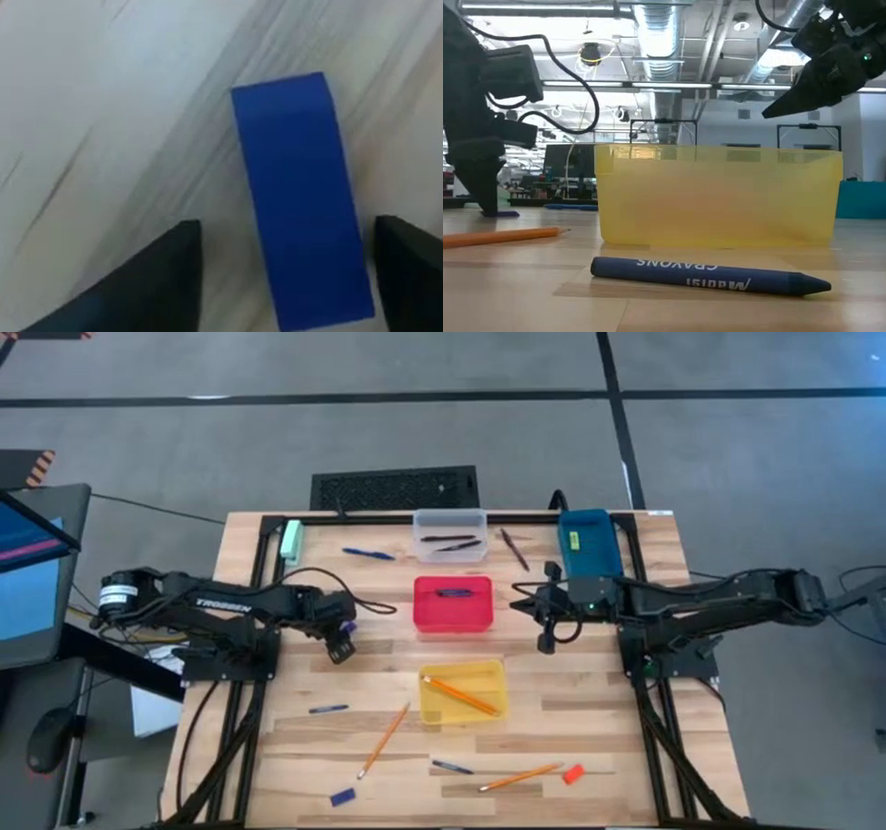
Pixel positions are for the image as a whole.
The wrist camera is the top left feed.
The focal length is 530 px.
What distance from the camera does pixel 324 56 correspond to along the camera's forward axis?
0.103 meters

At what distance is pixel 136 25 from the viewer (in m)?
0.103

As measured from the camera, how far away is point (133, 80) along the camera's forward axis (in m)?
0.105

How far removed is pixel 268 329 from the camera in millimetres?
109

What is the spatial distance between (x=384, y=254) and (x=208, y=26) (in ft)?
0.181

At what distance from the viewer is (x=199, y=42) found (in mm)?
103

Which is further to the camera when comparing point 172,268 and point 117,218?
point 117,218

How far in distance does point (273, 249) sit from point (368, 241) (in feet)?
0.067

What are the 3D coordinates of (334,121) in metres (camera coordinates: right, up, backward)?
(0.021, 0.008, -0.098)

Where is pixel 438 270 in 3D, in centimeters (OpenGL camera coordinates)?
(3.3, -1.6, -7.9)

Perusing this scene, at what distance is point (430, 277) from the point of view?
0.264 ft

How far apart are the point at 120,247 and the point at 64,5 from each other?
0.049m

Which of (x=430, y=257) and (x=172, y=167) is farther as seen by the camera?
(x=172, y=167)

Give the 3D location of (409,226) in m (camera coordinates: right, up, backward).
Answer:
(0.036, -0.012, -0.100)

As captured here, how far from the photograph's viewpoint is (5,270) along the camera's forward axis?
0.109 meters

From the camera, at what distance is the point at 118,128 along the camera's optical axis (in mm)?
106

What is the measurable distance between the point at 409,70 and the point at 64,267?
0.260 feet

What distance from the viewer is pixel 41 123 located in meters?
0.106

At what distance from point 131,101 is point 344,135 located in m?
0.043

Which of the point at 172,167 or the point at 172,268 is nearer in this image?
the point at 172,268
